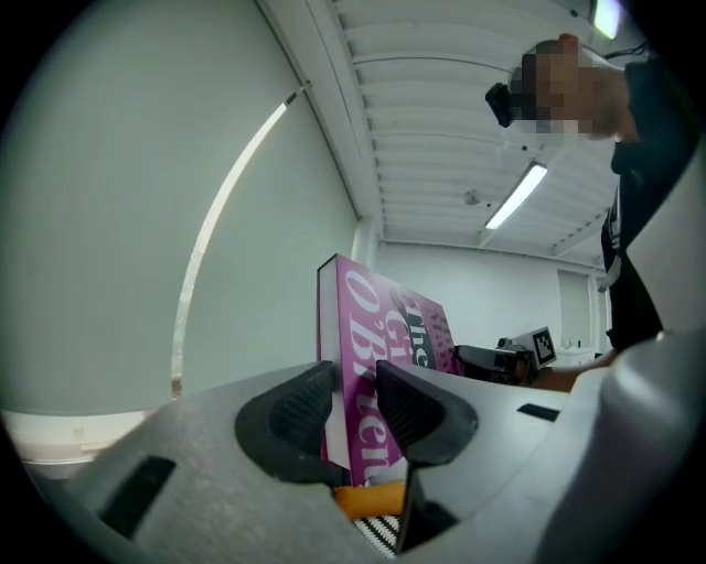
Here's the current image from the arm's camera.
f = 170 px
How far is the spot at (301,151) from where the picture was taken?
90.9 cm
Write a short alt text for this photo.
A fisheye view of a gripper's black jaws around a purple-pink book, with a person standing at the right.
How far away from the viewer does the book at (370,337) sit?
11.9 cm
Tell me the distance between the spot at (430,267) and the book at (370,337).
319.0 cm
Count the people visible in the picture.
One person
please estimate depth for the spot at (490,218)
174.2 cm
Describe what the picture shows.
A wide-angle gripper camera shows a purple-pink book with white and black lettering between two black jaws, in a white-ceilinged room where a person in dark clothing with a blurred face stands to the right.
